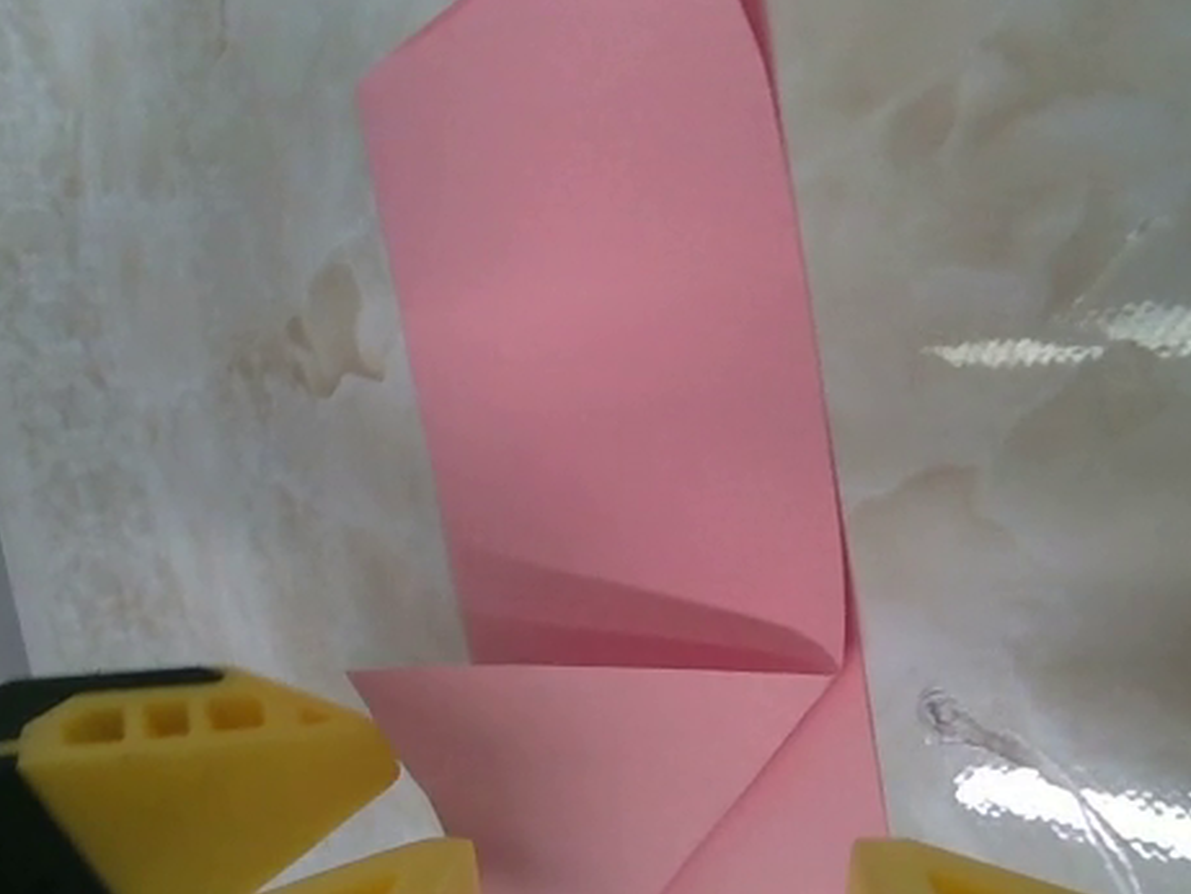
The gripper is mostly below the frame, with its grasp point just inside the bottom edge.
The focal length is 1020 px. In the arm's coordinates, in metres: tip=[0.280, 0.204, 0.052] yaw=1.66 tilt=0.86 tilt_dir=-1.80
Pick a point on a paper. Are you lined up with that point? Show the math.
Paper: pixel (649, 755)
Going straight down, the gripper lands at: (934, 743)
Error right in the image ≈ -0.052 m
Error up in the image ≈ -0.020 m
Image right, in the arm's axes = (cos(yaw), sin(yaw)) = (cos(1.66), sin(1.66)) = (-0.089, 0.996)
Image up, in the arm's axes = (-sin(yaw), cos(yaw)) = (-0.996, -0.089)
Move = error right × image right + error up × image up = -0.052 × (-0.089, 0.996) + (-0.020) × (-0.996, -0.089) = (0.025, -0.050) m
New position = tip + move = (0.280, 0.204) + (0.025, -0.050) = (0.305, 0.154) m
Length of the move = √(0.025² + (-0.050)²) = 0.056 m
Lined up (within 0.02 m)? 0.056 ≥ 0.02, so no
